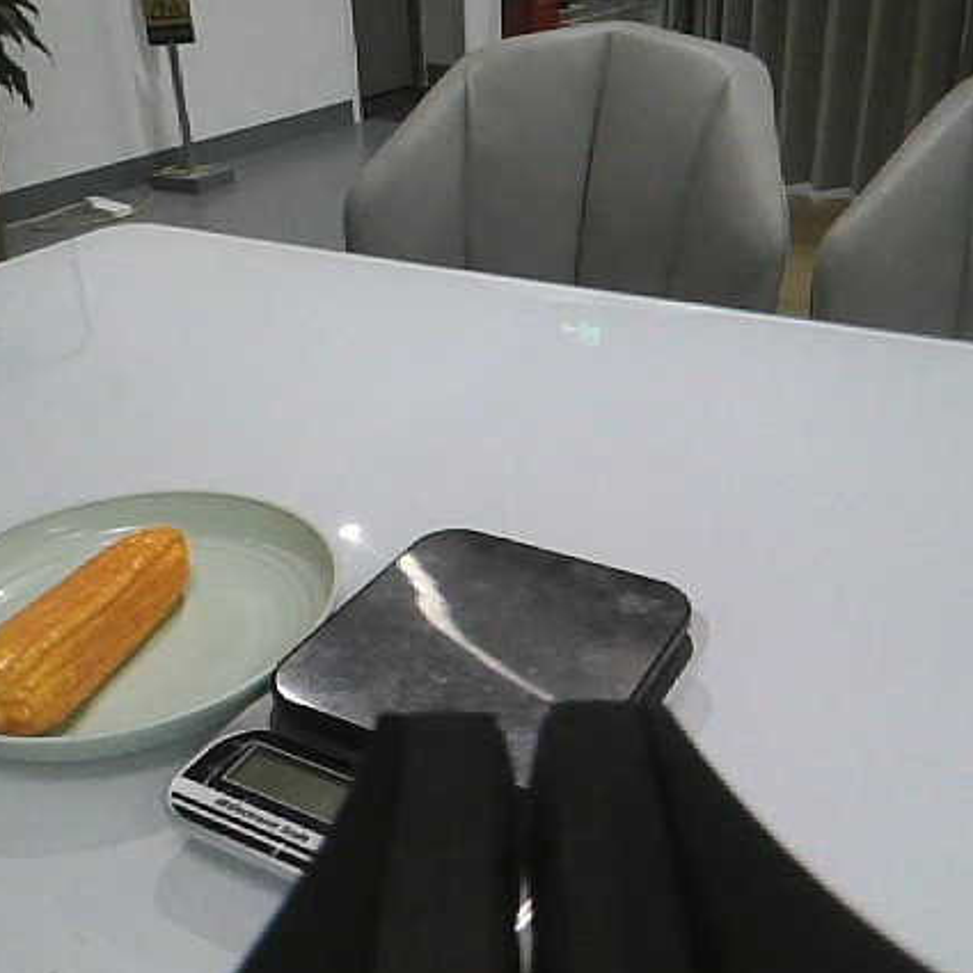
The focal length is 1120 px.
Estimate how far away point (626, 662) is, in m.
0.445
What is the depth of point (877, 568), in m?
0.569
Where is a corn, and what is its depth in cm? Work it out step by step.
Pixel: (46, 660)
Endpoints: (43, 594), (118, 668)
Apparent size = √((118 − 43)² + (668 − 594)²) = 105 px
Physical size ≈ 4.5 cm
Distance = focal length × physical size ÷ apparent size = 1120 × 4.5 ÷ 105 = 48.0 cm
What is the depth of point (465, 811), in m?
0.087
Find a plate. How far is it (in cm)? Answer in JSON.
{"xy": [259, 591], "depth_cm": 55.2}
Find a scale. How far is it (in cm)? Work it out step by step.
Pixel: (479, 623)
Endpoints: (199, 839), (617, 570)
Apparent size = √((617 − 199)² + (839 − 570)²) = 497 px
Physical size ≈ 20.8 cm
Distance = focal length × physical size ÷ apparent size = 1120 × 20.8 ÷ 497 = 46.9 cm
